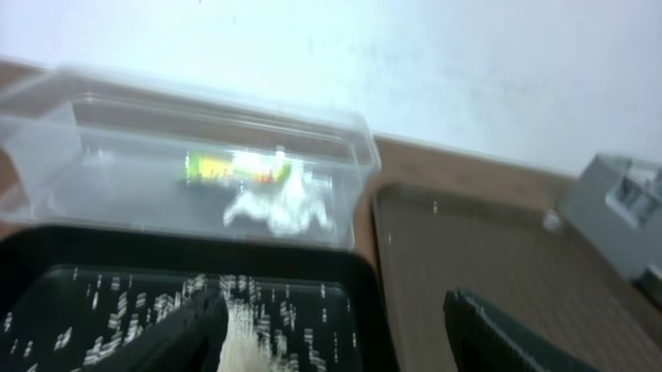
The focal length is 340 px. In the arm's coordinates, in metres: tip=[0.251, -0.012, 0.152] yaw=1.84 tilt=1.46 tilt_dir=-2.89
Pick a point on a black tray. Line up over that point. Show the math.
Black tray: pixel (49, 254)
Going straight down, the gripper lands: below the picture
Gap right in the picture ≈ -0.189 m
Gap up in the picture ≈ 0.124 m
Picture right, in the arm's axes = (cos(yaw), sin(yaw)) = (cos(1.84), sin(1.84)) = (-0.266, 0.964)
Picture up, in the arm's axes = (-sin(yaw), cos(yaw)) = (-0.964, -0.266)
Move = gap right × picture right + gap up × picture up = -0.189 × (-0.266, 0.964) + 0.124 × (-0.964, -0.266) = (-0.069, -0.215) m
New position = tip + move = (0.251, -0.012) + (-0.069, -0.215) = (0.182, -0.227) m
Distance to move = √((-0.069)² + (-0.215)²) = 0.226 m
Lined up to begin with (within 0.02 m)? 0.226 ≥ 0.02, so no
